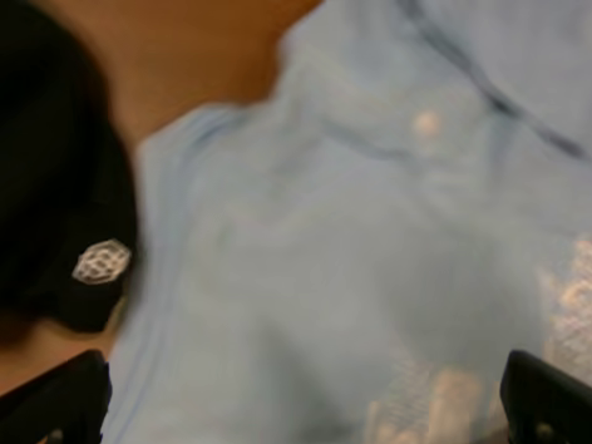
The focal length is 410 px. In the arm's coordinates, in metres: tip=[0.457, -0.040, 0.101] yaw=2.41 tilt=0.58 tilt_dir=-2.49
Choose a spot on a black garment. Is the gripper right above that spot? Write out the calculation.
Black garment: at (20, 181)
Spot straight below the gripper: (279, 317)
Gap right in the image ≈ -0.111 m
Gap up in the image ≈ 0.060 m
Image right, in the arm's axes = (cos(yaw), sin(yaw)) = (cos(2.41), sin(2.41)) = (-0.744, 0.668)
Image up, in the arm's axes = (-sin(yaw), cos(yaw)) = (-0.668, -0.744)
Move = gap right × image right + gap up × image up = -0.111 × (-0.744, 0.668) + 0.060 × (-0.668, -0.744) = (0.043, -0.119) m
New position = tip + move = (0.457, -0.040) + (0.043, -0.119) = (0.500, -0.159) m
Distance to move = √(0.043² + (-0.119)²) = 0.127 m
Lined up (within 0.02 m)? 0.127 ≥ 0.02, so no
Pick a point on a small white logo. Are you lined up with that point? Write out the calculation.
Small white logo: at (103, 261)
Spot straight below the gripper: (279, 317)
Gap right in the image ≈ -0.081 m
Gap up in the image ≈ 0.027 m
Image right, in the arm's axes = (cos(yaw), sin(yaw)) = (cos(2.41), sin(2.41)) = (-0.744, 0.668)
Image up, in the arm's axes = (-sin(yaw), cos(yaw)) = (-0.668, -0.744)
Move = gap right × image right + gap up × image up = -0.081 × (-0.744, 0.668) + 0.027 × (-0.668, -0.744) = (0.042, -0.074) m
New position = tip + move = (0.457, -0.040) + (0.042, -0.074) = (0.499, -0.114) m
Distance to move = √(0.042² + (-0.074)²) = 0.085 m
Lined up (within 0.02 m)? 0.085 ≥ 0.02, so no
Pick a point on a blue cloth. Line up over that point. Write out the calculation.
Blue cloth: at (438, 213)
Spot straight below the gripper: (279, 317)
Gap right in the image ≈ 0.086 m
Gap up in the image ≈ 0.056 m
Image right, in the arm's axes = (cos(yaw), sin(yaw)) = (cos(2.41), sin(2.41)) = (-0.744, 0.668)
Image up, in the arm's axes = (-sin(yaw), cos(yaw)) = (-0.668, -0.744)
Move = gap right × image right + gap up × image up = 0.086 × (-0.744, 0.668) + 0.056 × (-0.668, -0.744) = (-0.101, 0.016) m
New position = tip + move = (0.457, -0.040) + (-0.101, 0.016) = (0.356, -0.024) m
Distance to move = √((-0.101)² + 0.016²) = 0.102 m
Lined up before moving (within 0.02 m)? 0.102 ≥ 0.02, so no
